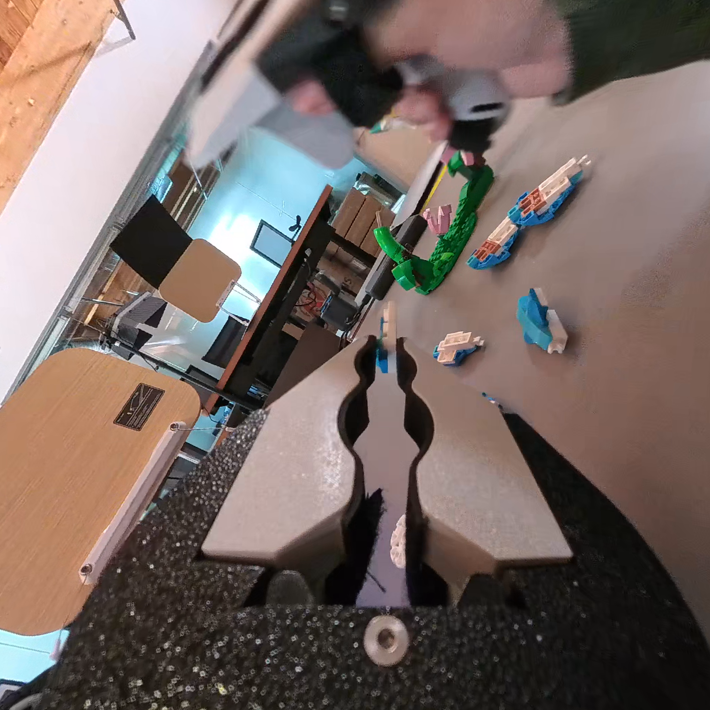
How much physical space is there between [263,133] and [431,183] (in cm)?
393.7

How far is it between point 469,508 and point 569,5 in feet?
0.55

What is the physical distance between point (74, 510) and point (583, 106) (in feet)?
2.27

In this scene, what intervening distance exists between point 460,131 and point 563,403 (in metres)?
0.15

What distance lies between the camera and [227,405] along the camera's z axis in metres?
1.94

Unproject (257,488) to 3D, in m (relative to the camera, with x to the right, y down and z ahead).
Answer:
(-0.019, 0.027, 0.075)

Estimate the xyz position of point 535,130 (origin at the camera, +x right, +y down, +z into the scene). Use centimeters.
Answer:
(17.0, -20.6, 35.4)

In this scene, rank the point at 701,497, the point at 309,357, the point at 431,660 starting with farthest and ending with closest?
the point at 309,357, the point at 701,497, the point at 431,660

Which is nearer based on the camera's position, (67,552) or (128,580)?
(128,580)

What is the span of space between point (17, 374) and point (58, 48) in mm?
2695

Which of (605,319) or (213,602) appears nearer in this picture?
(213,602)

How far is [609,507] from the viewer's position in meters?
0.07

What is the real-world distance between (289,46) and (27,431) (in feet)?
2.02

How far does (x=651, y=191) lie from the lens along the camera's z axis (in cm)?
17.4

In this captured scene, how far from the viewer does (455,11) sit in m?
0.14

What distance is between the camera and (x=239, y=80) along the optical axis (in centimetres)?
15.5

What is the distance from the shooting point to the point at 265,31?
14.7 centimetres

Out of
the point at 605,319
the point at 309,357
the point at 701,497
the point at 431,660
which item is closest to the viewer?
the point at 431,660

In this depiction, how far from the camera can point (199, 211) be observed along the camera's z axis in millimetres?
3939

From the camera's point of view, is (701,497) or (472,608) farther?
(701,497)

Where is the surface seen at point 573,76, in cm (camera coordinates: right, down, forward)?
(8.7, -10.8, 15.0)

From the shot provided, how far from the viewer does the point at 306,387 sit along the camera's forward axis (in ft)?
0.35

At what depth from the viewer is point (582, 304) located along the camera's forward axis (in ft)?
0.58
